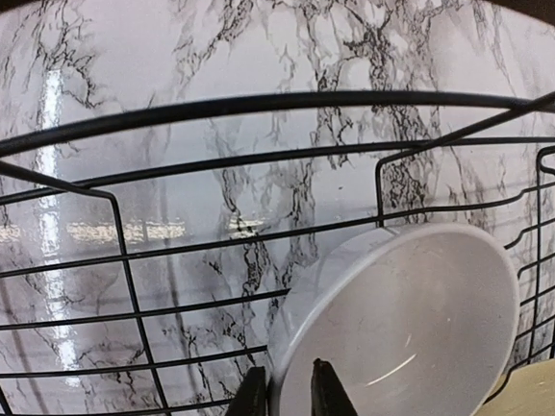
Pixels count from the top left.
Find the distance between the point at column 385, row 210 and the point at column 471, row 20. Answer in inches.
6.7

I need to know which of the point at column 471, row 20 and the point at column 102, row 344 is farther from the camera.
point at column 471, row 20

Are the camera and the point at column 385, row 210 separated by more than 3.1 in? (Y/N)
Y.

Along the viewing direction, how far away is the point at column 222, row 287? Answer in inches.
6.4

Looking at this photo, what's the depth of the point at column 197, row 196? Answer in inches.
6.3

